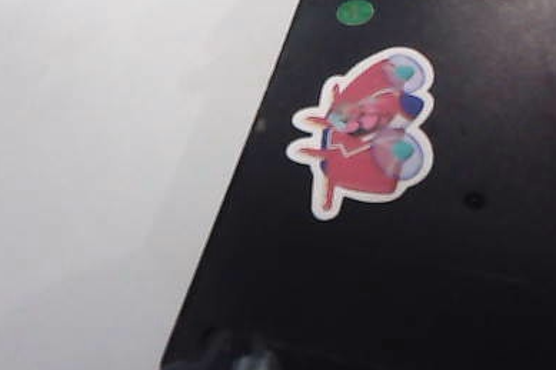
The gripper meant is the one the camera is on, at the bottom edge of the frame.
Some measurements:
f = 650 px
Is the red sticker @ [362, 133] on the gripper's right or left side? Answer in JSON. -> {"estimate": "right"}
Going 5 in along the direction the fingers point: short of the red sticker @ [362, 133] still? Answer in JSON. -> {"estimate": false}
